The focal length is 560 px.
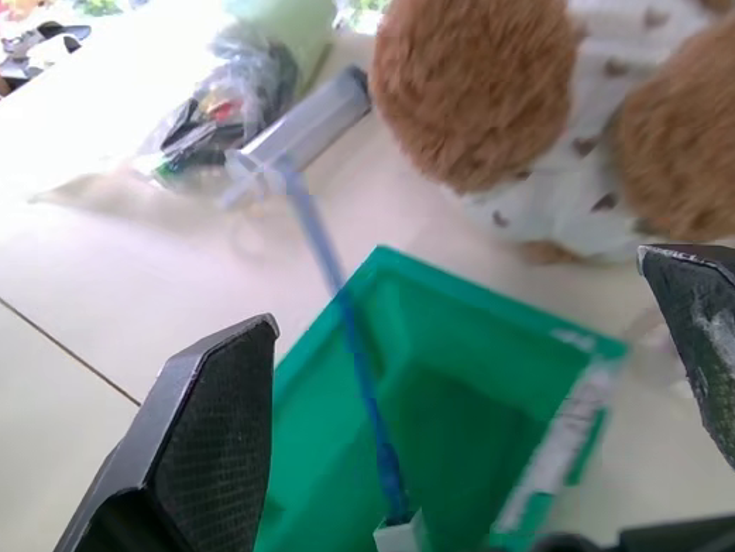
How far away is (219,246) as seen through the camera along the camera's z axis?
0.425 meters

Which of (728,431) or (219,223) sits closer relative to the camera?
(728,431)

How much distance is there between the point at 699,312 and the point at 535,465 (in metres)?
0.119

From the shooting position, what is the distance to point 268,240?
0.415 m

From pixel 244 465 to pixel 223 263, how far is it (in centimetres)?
34.4

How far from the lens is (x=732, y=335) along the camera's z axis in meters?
0.071

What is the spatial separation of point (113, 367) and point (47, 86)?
1.384 ft

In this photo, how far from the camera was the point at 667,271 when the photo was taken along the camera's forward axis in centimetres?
9.0

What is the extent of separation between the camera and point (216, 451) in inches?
2.97

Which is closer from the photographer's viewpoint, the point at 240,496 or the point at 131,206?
the point at 240,496

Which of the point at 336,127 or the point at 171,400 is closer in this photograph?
the point at 171,400

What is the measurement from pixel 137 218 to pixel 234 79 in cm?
14.2

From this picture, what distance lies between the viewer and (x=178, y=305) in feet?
1.312

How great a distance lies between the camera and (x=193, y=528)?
6.7 cm

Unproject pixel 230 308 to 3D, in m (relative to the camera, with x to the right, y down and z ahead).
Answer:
(-0.093, 0.022, 0.384)

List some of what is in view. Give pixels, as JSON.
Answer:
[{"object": "blue cable", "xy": [350, 328]}]

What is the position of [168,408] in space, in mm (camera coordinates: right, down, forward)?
(-24, 16, 69)

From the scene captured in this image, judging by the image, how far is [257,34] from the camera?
492 mm
